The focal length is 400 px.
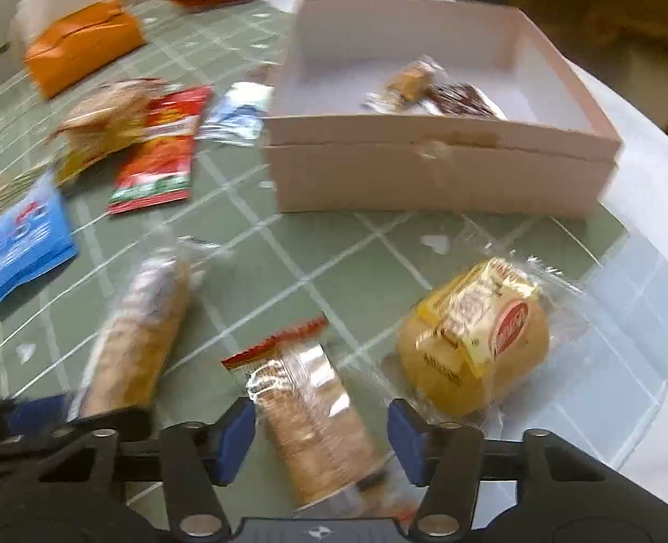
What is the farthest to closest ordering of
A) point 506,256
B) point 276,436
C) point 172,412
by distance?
point 506,256 > point 172,412 > point 276,436

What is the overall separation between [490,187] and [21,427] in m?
0.268

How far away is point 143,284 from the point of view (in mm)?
188

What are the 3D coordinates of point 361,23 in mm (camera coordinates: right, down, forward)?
(25, -218, 306)

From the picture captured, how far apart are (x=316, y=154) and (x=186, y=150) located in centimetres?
12.7

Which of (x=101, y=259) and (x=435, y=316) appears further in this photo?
(x=101, y=259)

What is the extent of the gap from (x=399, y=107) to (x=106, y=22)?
40.4cm

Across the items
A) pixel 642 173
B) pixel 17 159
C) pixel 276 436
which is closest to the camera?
pixel 276 436

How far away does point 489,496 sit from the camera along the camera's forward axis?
5.73 inches

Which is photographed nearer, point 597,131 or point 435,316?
point 435,316

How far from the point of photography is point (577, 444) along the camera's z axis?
6.17 inches

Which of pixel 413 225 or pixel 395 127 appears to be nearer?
pixel 395 127

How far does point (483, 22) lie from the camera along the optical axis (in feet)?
0.958

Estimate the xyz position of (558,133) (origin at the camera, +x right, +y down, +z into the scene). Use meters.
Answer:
(0.115, -0.073, 0.177)

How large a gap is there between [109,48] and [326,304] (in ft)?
1.498

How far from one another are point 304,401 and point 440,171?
0.137 metres

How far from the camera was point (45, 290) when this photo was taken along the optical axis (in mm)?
228

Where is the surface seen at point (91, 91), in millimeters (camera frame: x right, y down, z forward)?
(-278, -219, 377)

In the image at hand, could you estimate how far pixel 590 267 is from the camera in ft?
0.683

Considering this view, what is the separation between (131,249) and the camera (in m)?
0.238

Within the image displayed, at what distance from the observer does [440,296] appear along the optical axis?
163 millimetres

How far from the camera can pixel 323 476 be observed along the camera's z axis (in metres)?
0.136

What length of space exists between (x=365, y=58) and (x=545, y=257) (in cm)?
23.9
